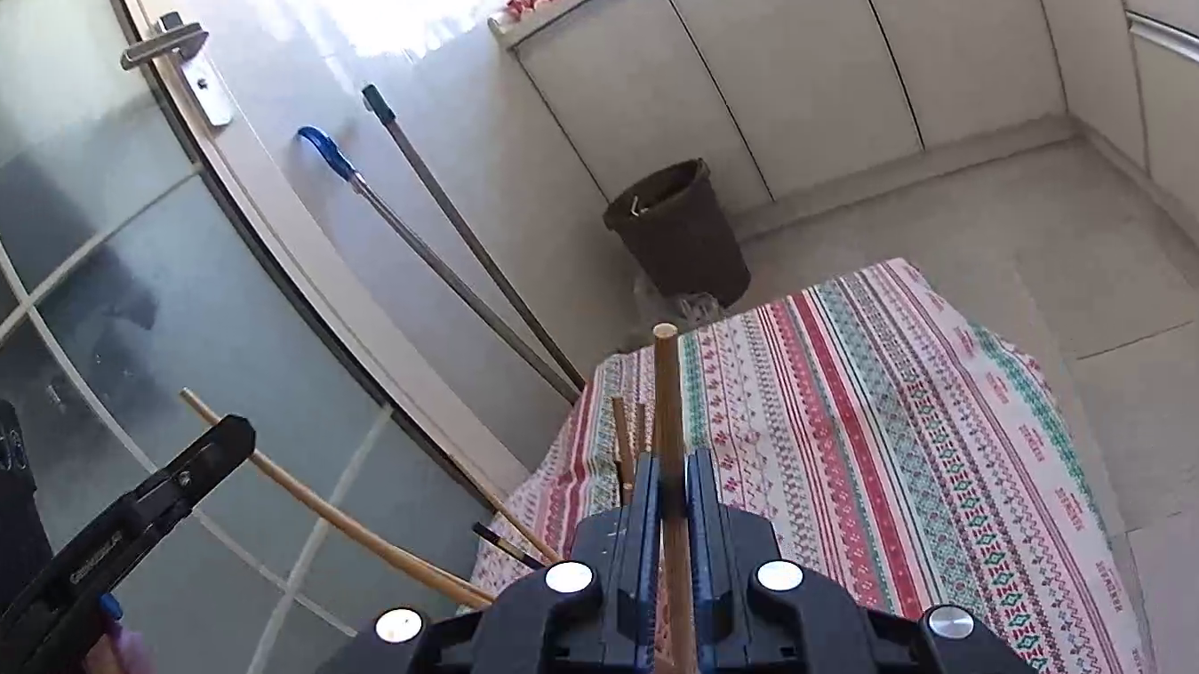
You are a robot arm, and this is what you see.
Question: Mirror this picture across its horizontal midline: is the patterned cloth at 903,449 now right or left of centre?
Answer: right

Question: Could the gripper sweep through the whole right half of the photo and hit the part of the patterned cloth at 903,449?
Answer: yes

